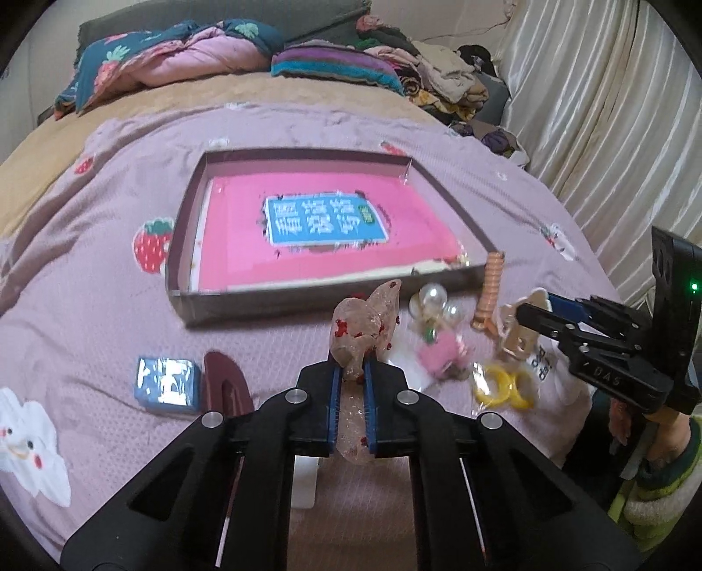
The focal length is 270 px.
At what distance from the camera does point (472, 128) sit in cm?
141.0

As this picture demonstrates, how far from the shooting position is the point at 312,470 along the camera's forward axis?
13.3 cm

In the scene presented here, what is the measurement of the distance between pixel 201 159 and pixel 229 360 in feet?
0.794

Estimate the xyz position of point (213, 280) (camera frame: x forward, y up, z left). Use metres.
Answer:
(0.205, -0.001, 0.114)

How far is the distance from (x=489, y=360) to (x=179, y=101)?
3.001 feet

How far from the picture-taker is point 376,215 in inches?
12.10

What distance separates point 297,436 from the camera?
0.060 meters

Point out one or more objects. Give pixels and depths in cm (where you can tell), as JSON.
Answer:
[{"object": "blue box", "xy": [166, 384], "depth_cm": 12.4}, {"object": "dark red clip", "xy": [226, 387], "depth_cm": 14.3}, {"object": "pink book", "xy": [324, 229], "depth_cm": 27.2}, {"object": "see-through bow", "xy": [366, 325]}, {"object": "bed", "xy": [88, 281]}, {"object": "open tray", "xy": [184, 219], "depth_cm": 20.6}]

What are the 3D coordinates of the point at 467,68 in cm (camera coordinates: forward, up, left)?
(135.1, 150.9, -83.8)

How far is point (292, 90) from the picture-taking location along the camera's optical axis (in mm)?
698

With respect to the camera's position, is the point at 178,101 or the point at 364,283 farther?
the point at 178,101

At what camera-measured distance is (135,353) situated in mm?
146

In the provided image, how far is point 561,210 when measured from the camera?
491mm

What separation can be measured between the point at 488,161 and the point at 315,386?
0.706m

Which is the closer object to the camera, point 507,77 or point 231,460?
point 231,460

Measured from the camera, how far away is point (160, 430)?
12.1 cm

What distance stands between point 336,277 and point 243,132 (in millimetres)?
337

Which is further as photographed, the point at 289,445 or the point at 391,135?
the point at 391,135
